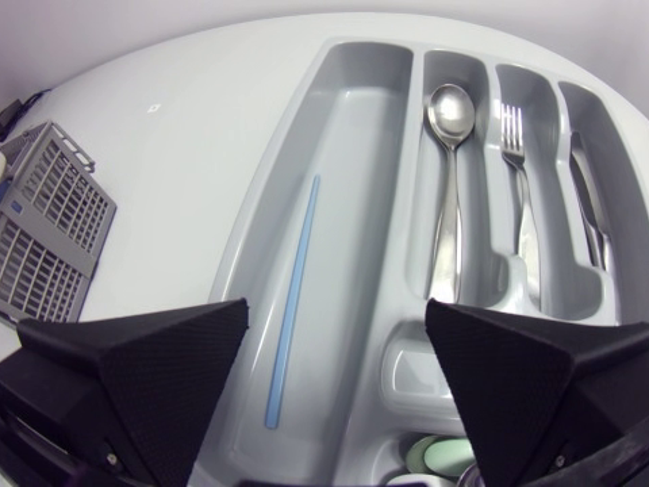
(1) Please report the distance between the lens and the fork at pixel (513, 144).
Solution: 221 millimetres
(2) Depth of the spoon at pixel (449, 163) from the viewer?
Solution: 214 millimetres
(3) hey which is further back, the grey drawer organizer at pixel (246, 232) or the knife at pixel (587, 190)
Solution: the knife
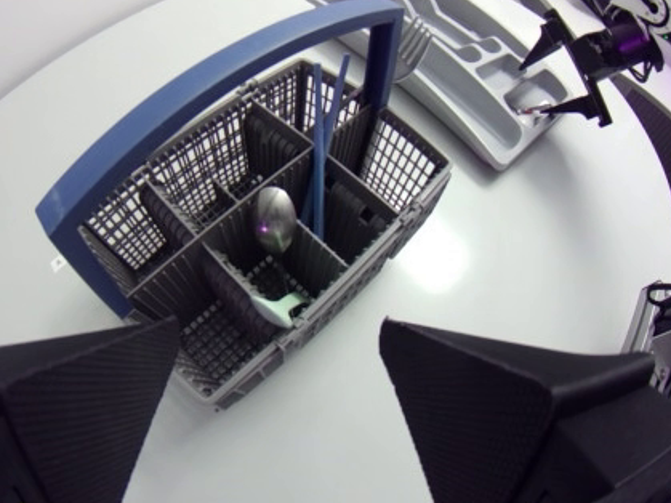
(4) Please report the distance between the lens and the metal spoon at pixel (274, 217).
Solution: 210 millimetres
(5) Depth of point (85, 23) from the viewer?
Solution: 409 millimetres
(6) hey which is further back, point (353, 479) or point (127, 457)
Solution: point (353, 479)
